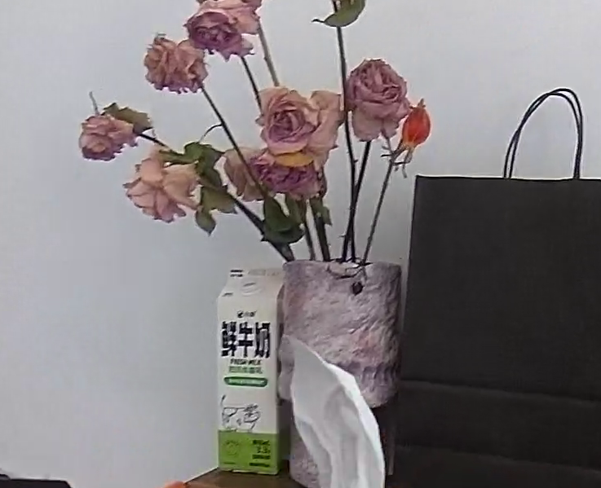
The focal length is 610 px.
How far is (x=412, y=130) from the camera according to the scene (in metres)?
0.47

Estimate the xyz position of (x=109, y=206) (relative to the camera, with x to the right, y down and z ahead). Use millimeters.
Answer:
(-297, -67, 920)

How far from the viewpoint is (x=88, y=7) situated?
3.266 feet

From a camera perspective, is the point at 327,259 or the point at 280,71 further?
the point at 280,71

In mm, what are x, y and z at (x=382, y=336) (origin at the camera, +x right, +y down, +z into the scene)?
(81, 92, 596)

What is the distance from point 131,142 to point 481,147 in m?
0.39

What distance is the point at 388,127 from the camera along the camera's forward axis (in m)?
0.54

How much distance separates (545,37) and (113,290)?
27.37 inches

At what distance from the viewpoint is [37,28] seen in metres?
1.07

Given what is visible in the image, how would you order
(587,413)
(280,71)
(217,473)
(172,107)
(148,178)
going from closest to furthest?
(587,413)
(148,178)
(217,473)
(280,71)
(172,107)

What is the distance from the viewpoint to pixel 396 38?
0.71 meters

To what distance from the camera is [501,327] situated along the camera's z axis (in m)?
0.53

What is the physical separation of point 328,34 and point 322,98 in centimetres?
26.2

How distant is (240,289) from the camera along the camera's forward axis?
0.68 metres

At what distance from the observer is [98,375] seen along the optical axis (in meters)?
0.92

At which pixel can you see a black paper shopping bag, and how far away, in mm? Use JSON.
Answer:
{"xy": [535, 345], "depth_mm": 510}

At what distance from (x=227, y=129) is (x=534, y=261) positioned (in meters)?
0.44

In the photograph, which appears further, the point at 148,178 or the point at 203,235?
the point at 203,235
